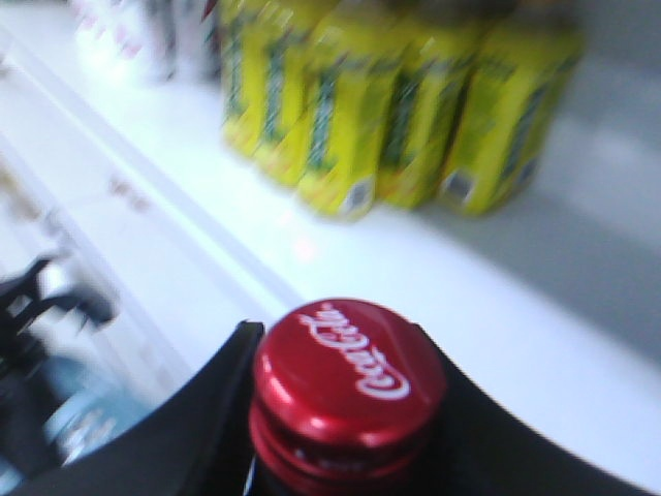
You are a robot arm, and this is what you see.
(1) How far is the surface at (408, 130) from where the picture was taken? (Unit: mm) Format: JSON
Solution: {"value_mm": 439}
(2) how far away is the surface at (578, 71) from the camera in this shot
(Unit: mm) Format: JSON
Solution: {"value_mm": 489}
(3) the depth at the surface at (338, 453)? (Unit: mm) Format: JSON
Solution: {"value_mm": 66}
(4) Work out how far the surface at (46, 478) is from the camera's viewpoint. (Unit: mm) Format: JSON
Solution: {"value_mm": 61}
